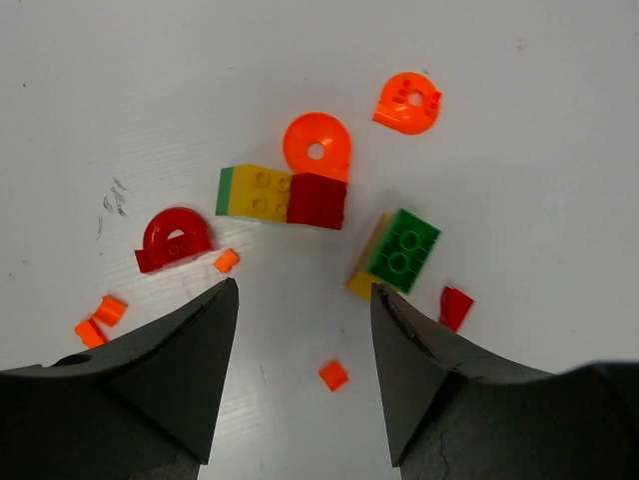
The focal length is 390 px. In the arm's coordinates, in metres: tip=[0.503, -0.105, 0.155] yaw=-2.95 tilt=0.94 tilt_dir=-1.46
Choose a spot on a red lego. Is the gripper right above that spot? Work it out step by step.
Red lego: at (318, 197)
Where the gripper would land: (290, 277)
Offset right in the image ≈ 0.015 m
Offset up in the image ≈ 0.051 m
Image right, in the arm's axes = (cos(yaw), sin(yaw)) = (cos(-2.95), sin(-2.95)) = (-0.982, -0.190)
Image up, in the arm's axes = (-sin(yaw), cos(yaw)) = (0.190, -0.982)
Move = offset right × image right + offset up × image up = 0.015 × (-0.982, -0.190) + 0.051 × (0.190, -0.982) = (-0.005, -0.053) m
Target = tip + move = (0.503, -0.105) + (-0.005, -0.053) = (0.498, -0.158) m
Distance to move = √((-0.005)² + (-0.053)²) = 0.053 m
Lined up (within 0.02 m)? 0.053 ≥ 0.02, so no
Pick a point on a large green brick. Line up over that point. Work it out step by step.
Large green brick: at (406, 242)
Where the gripper would land: (290, 277)
Offset right in the image ≈ 0.075 m
Offset up in the image ≈ 0.024 m
Image right, in the arm's axes = (cos(yaw), sin(yaw)) = (cos(-2.95), sin(-2.95)) = (-0.982, -0.190)
Image up, in the arm's axes = (-sin(yaw), cos(yaw)) = (0.190, -0.982)
Move = offset right × image right + offset up × image up = 0.075 × (-0.982, -0.190) + 0.024 × (0.190, -0.982) = (-0.069, -0.038) m
Target = tip + move = (0.503, -0.105) + (-0.069, -0.038) = (0.434, -0.143) m
Distance to move = √((-0.069)² + (-0.038)²) = 0.079 m
Lined up before moving (within 0.02 m)? 0.079 ≥ 0.02, so no
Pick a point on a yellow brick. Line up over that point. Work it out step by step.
Yellow brick: at (261, 190)
Where the gripper would land: (290, 277)
Offset right in the image ≈ -0.020 m
Offset up in the image ≈ 0.054 m
Image right, in the arm's axes = (cos(yaw), sin(yaw)) = (cos(-2.95), sin(-2.95)) = (-0.982, -0.190)
Image up, in the arm's axes = (-sin(yaw), cos(yaw)) = (0.190, -0.982)
Move = offset right × image right + offset up × image up = -0.020 × (-0.982, -0.190) + 0.054 × (0.190, -0.982) = (0.030, -0.049) m
Target = tip + move = (0.503, -0.105) + (0.030, -0.049) = (0.533, -0.154) m
Distance to move = √(0.030² + (-0.049)²) = 0.057 m
Lined up before moving (within 0.02 m)? 0.057 ≥ 0.02, so no
